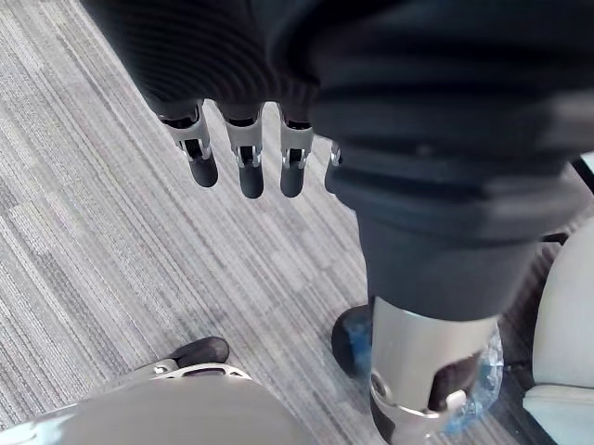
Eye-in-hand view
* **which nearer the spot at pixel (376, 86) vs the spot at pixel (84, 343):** The spot at pixel (376, 86).
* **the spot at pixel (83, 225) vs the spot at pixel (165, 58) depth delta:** 18.6 inches.
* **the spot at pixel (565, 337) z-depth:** 24.4 inches.
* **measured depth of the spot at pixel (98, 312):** 19.9 inches.
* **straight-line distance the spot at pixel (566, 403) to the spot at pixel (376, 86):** 32.7 inches.
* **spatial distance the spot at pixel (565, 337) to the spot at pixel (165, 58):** 34.5 inches.
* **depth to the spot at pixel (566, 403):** 22.3 inches.
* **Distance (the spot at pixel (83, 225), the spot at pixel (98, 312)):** 6.6 inches.
